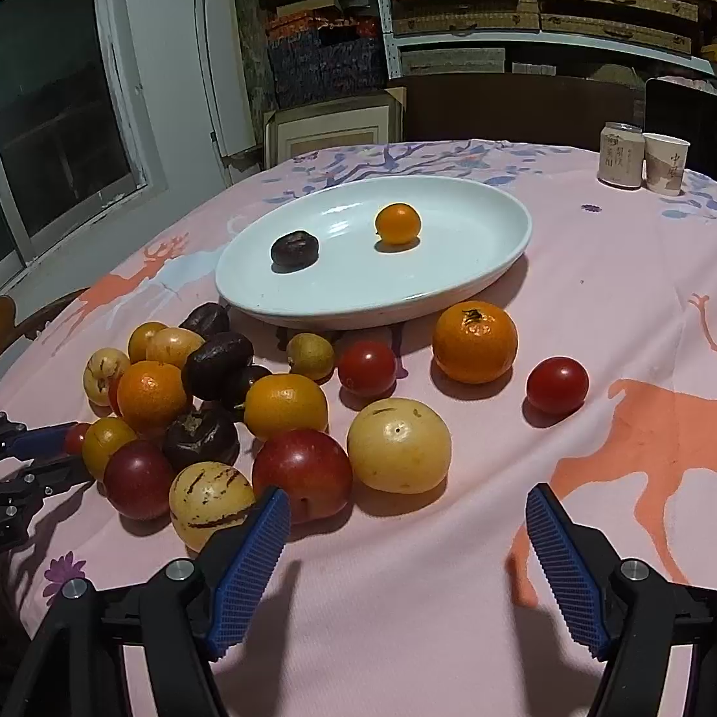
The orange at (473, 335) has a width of 43 mm.
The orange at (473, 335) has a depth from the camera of 191 mm.
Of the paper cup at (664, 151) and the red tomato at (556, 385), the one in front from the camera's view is the red tomato.
